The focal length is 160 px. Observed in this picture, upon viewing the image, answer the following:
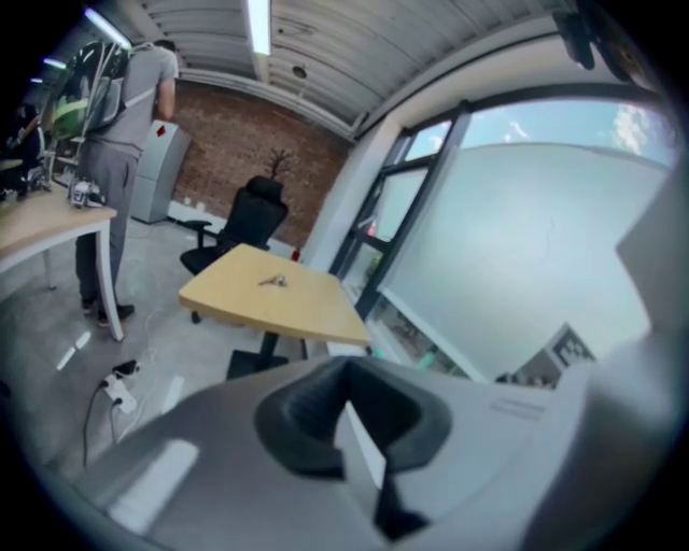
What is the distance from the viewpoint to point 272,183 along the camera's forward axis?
1.24m

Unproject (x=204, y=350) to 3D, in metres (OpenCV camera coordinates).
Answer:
(-0.968, 0.510, 0.838)

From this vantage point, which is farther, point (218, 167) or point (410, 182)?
point (218, 167)

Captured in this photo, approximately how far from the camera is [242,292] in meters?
0.48

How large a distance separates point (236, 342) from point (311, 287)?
863 millimetres

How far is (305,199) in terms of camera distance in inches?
110.29

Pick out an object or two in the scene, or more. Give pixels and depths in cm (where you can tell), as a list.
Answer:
- standing person (125, 129)
- black office chair (242, 221): 126.7 cm

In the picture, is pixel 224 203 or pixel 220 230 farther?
pixel 224 203

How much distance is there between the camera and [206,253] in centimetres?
107.3

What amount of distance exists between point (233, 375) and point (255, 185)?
4.843 ft

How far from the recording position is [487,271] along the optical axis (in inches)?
26.65

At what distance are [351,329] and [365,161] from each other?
6.526ft

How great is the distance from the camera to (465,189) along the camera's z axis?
877 mm

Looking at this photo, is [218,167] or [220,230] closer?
[220,230]

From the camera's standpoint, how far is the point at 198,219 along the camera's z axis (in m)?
2.27

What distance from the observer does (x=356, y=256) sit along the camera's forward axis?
2.15 metres

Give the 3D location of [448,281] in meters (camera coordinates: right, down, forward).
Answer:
(0.596, 0.034, 0.858)

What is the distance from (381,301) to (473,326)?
0.73m
